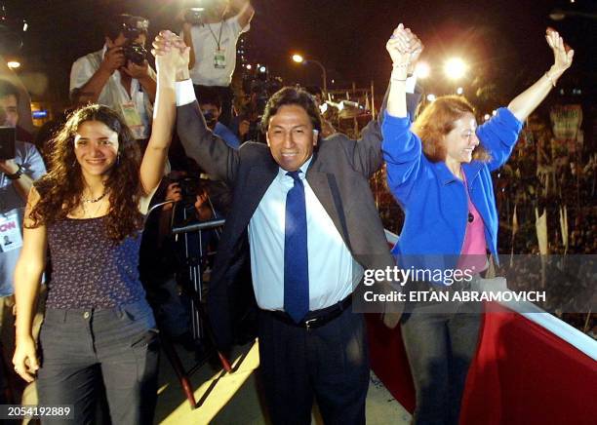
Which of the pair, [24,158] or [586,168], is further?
[586,168]

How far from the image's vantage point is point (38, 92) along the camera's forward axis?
18.8 m

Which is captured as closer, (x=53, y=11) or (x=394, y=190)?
(x=394, y=190)

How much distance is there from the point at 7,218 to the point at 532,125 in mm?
7947

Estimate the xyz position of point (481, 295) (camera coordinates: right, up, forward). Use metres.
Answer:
(0.90, -0.41, 2.18)

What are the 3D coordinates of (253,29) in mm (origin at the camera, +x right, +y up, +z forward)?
(-847, 3415, 8242)

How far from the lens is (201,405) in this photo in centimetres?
308

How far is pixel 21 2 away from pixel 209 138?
276 inches

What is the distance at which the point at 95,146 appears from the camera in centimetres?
198

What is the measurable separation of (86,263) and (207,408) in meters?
1.66

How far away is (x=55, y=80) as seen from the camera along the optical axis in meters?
15.4

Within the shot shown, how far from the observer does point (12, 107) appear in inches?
118

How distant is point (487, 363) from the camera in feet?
7.36

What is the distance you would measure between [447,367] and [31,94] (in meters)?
25.5

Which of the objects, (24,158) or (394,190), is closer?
(394,190)

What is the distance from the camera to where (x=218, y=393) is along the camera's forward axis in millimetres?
3213

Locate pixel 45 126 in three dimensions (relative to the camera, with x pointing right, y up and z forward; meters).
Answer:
(-1.92, 0.65, 3.34)

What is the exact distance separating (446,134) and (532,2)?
14261mm

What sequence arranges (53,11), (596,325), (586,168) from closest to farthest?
1. (596,325)
2. (586,168)
3. (53,11)

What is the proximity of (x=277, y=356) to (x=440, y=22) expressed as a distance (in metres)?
14.3

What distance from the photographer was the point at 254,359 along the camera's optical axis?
3.64 metres

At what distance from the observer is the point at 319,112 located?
6.90 feet

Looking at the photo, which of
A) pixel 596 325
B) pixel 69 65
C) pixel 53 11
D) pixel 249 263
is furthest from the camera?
pixel 69 65
